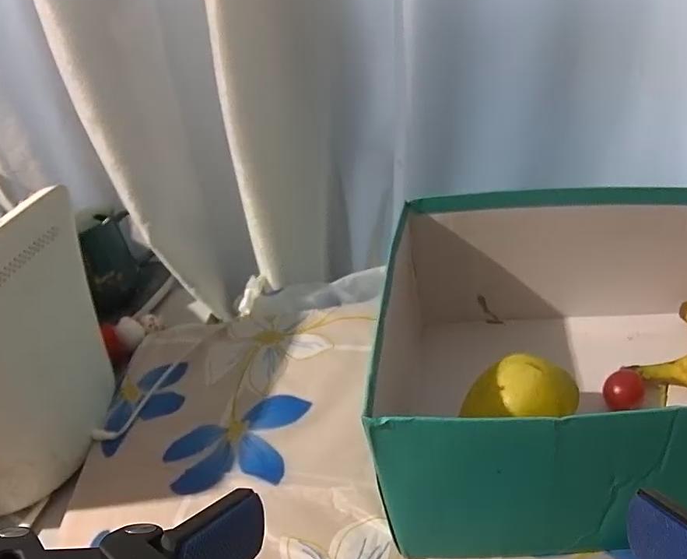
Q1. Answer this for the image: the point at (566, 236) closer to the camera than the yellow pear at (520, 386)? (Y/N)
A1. N.

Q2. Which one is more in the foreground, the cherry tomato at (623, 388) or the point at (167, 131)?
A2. cherry tomato at (623, 388)

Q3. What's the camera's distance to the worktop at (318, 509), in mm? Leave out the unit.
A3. 323

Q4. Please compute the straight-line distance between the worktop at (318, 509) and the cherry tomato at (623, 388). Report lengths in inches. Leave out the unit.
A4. 7.9

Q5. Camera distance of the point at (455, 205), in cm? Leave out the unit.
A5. 39.1

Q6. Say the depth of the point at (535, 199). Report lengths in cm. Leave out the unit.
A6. 37.8

